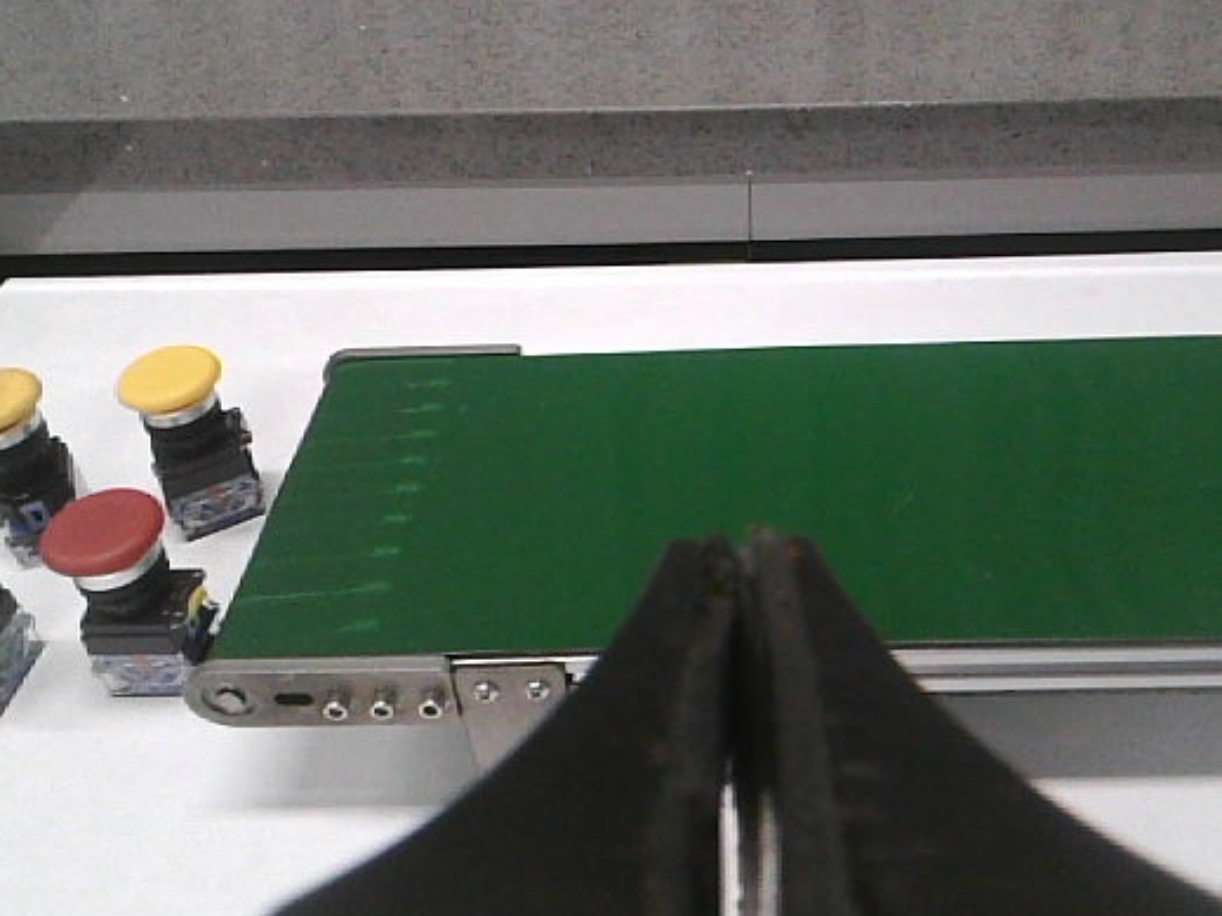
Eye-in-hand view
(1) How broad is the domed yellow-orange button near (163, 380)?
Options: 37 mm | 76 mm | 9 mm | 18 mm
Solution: 37 mm
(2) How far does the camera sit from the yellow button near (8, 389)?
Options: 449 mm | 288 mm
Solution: 449 mm
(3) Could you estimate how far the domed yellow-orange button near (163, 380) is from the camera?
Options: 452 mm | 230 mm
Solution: 452 mm
